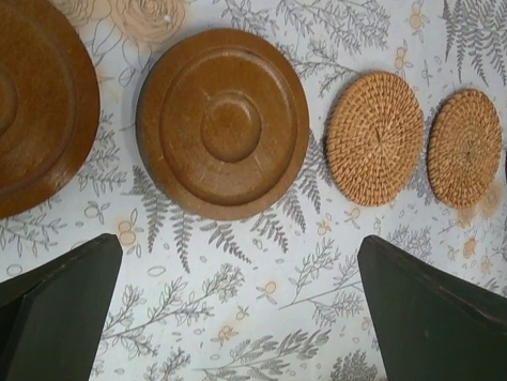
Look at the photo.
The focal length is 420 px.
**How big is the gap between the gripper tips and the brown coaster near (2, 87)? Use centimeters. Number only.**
12.8

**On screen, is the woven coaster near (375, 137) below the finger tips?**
no

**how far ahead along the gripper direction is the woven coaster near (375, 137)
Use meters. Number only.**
0.145

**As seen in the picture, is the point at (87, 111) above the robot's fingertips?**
yes

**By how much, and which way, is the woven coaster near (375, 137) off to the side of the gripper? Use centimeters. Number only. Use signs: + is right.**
9.8

